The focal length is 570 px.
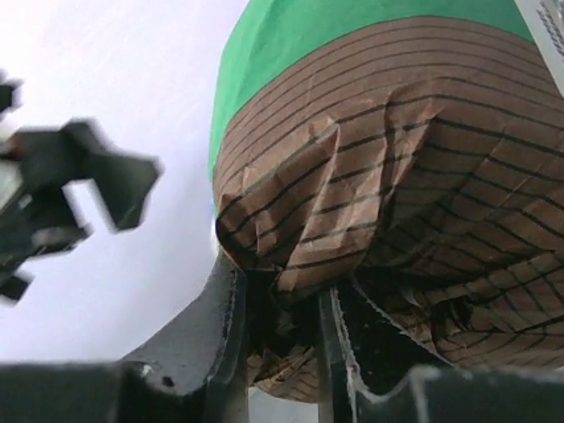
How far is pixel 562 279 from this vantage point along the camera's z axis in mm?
112

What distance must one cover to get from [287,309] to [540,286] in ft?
0.168

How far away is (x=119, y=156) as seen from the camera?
40.4cm

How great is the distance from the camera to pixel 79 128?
451 mm

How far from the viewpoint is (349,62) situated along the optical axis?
10.9 centimetres

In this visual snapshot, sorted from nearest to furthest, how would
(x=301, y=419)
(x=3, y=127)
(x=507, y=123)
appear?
1. (x=507, y=123)
2. (x=3, y=127)
3. (x=301, y=419)

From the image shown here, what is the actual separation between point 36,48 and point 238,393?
831mm

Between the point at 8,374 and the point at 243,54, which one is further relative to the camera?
the point at 243,54

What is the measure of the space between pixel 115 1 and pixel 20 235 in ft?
1.761

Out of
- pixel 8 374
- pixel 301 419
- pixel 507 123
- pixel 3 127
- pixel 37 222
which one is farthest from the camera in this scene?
pixel 301 419

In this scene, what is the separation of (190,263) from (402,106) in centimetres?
80.5

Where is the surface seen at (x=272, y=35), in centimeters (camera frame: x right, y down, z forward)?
(-0.2, -4.0, 12.9)

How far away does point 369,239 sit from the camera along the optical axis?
0.103 metres

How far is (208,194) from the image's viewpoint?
87.3 centimetres

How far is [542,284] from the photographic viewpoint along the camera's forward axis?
113 mm

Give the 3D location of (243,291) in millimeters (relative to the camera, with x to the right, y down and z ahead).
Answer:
(-7, 15, 110)

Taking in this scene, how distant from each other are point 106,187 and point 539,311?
0.356 meters

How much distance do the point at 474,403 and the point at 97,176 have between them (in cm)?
42.3

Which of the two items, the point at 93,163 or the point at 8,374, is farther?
the point at 93,163

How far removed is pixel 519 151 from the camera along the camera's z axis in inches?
3.77

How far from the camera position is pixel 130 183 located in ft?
1.313

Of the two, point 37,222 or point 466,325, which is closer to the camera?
point 466,325

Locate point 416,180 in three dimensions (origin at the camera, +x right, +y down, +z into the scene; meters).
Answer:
(0.024, -0.006, 0.100)
